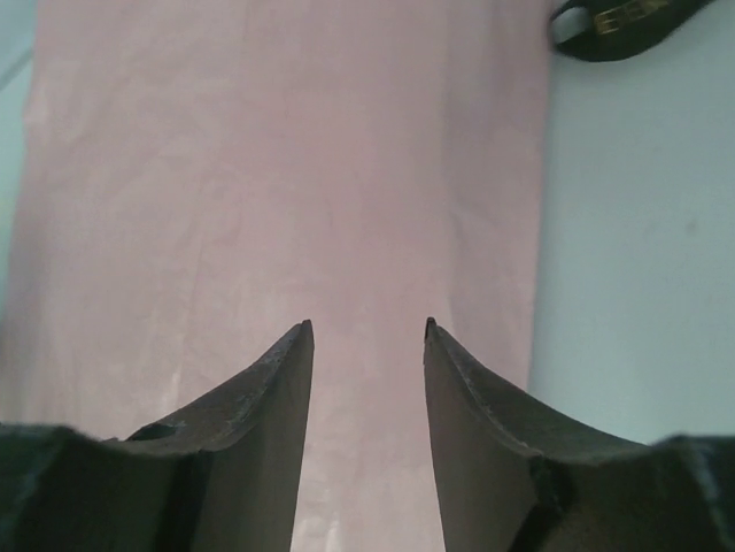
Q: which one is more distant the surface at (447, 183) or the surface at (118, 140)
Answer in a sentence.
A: Seen from the camera, of the surface at (447, 183) and the surface at (118, 140) the further one is the surface at (118, 140).
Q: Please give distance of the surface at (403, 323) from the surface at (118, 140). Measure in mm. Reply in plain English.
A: Straight-line distance, the surface at (403, 323) to the surface at (118, 140): 309 mm.
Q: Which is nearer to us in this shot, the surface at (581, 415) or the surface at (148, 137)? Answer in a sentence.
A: Depth-wise, of the surface at (581, 415) and the surface at (148, 137), the nearer is the surface at (581, 415).
